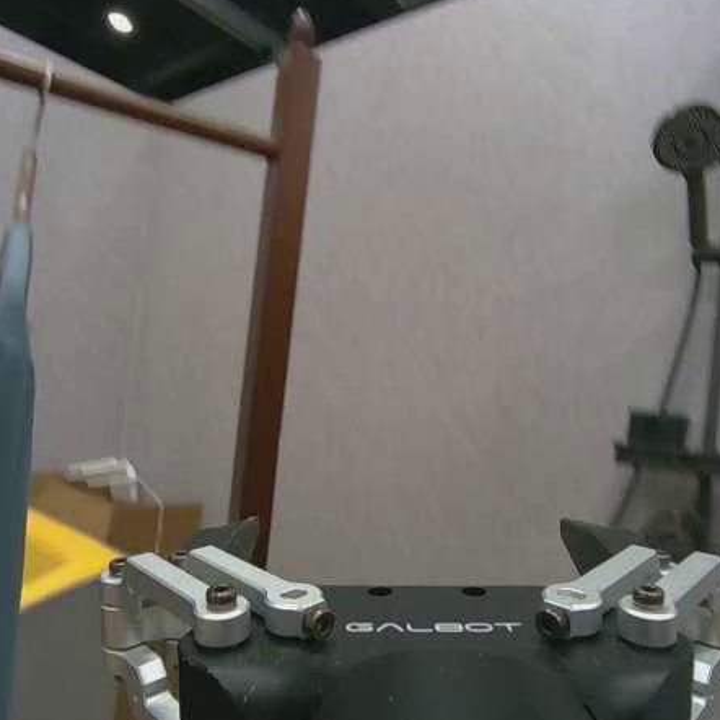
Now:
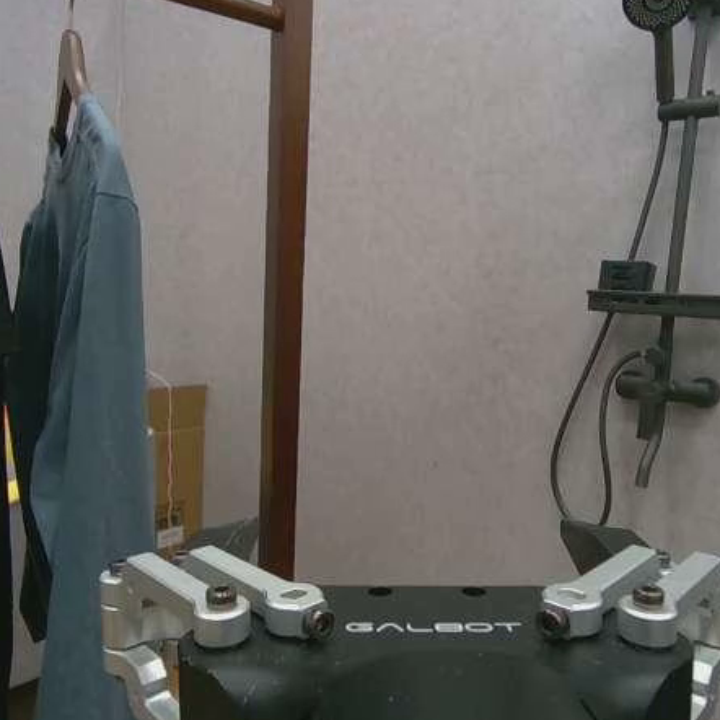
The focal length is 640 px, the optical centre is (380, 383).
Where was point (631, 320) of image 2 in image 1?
[663, 477]
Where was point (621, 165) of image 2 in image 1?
[651, 307]
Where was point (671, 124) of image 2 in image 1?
[706, 269]
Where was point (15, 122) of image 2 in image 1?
[40, 228]
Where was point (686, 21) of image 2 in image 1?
[718, 166]
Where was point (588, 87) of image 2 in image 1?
[615, 225]
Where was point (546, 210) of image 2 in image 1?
[569, 349]
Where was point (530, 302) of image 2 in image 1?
[549, 446]
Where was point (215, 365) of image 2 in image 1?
[212, 483]
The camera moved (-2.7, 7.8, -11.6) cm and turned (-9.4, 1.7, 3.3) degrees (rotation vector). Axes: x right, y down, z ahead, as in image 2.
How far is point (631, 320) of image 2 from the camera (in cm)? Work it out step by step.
Same point in image 1: (663, 477)
Lens distortion: small
Without the rotation = (663, 477) rotated by (9.4, -1.7, -3.3) degrees = (640, 355)
Shift in y = 355 - 320 = 35 px
Pixels from centre = 355 - 383 = -28 px
Depth = (focal length * move down - pixels from centre * move ahead) / shift = (640 * 7.8 - (-28) * (-11.6)) / 35 = (4992 - 324.8) / 35 = 4667.2 / 35 = 133.3 cm
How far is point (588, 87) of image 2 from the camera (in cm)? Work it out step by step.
Same point in image 1: (615, 225)
Lens distortion: small
Without the rotation = (615, 225) rotated by (9.4, -1.7, -3.3) degrees = (594, 96)
Shift in y = 96 - 87 = 9 px, too small to triangulate
Depth ≈ 133.9 cm
